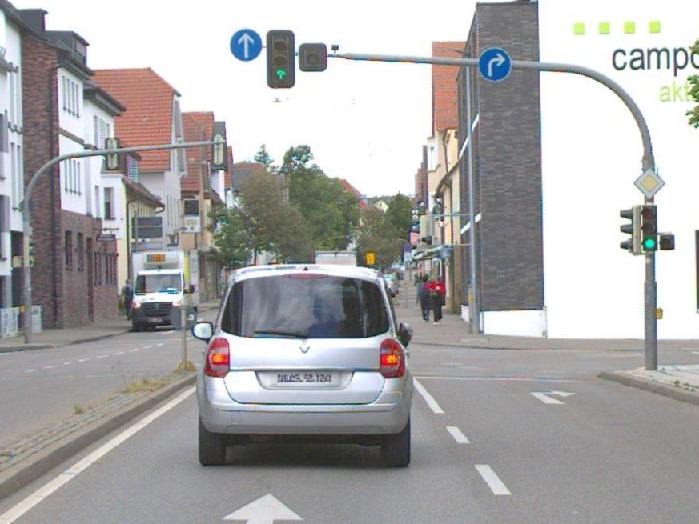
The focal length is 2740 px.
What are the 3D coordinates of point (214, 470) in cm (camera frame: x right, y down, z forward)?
(-110, 169, 2229)

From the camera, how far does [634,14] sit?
257ft

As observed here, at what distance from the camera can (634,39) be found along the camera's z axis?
78.2 metres

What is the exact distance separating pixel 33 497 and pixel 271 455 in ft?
9.28

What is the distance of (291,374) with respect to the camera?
799 inches

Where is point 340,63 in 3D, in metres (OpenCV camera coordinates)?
(-0.16, -3.51, 48.82)

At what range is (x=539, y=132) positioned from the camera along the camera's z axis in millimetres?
78437

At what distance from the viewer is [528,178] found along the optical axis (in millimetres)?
78389

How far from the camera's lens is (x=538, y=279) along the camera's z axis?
7838cm

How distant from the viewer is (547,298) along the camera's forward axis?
78.4 metres

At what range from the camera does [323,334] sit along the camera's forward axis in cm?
2040

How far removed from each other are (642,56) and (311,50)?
3084cm

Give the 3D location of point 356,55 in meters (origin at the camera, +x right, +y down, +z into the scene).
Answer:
(0.13, -3.68, 49.16)

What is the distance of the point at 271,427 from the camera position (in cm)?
2028
